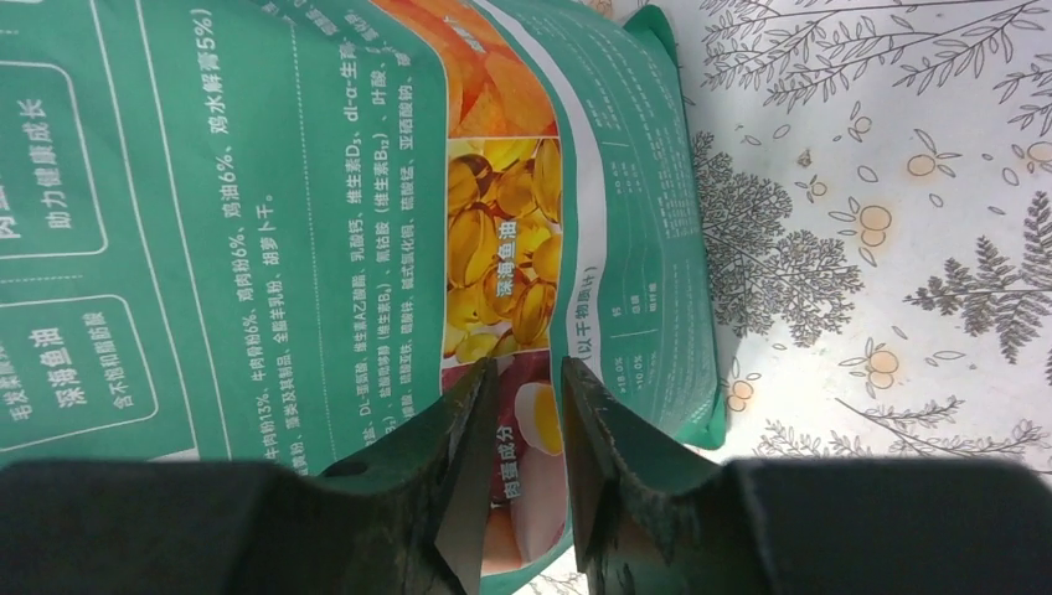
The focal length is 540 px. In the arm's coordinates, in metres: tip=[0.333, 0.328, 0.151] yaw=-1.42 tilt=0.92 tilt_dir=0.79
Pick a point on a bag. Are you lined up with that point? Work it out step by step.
Bag: at (345, 195)
Going straight down, the gripper lands at: (528, 369)
Offset right in the picture: about -0.003 m
Offset up in the picture: about 0.047 m
Picture right, in the arm's axes = (cos(yaw), sin(yaw)) = (cos(-1.42), sin(-1.42)) = (0.150, -0.989)
Picture up, in the arm's axes = (-sin(yaw), cos(yaw)) = (0.989, 0.150)
Move = offset right * picture right + offset up * picture up = -0.003 * (0.150, -0.989) + 0.047 * (0.989, 0.150) = (0.046, 0.010) m
New position = tip + move = (0.333, 0.328) + (0.046, 0.010) = (0.379, 0.338) m
Length of the move = sqrt(0.046^2 + 0.010^2) = 0.047 m
Lined up (within 0.02 m)? 0.047 >= 0.02, so no
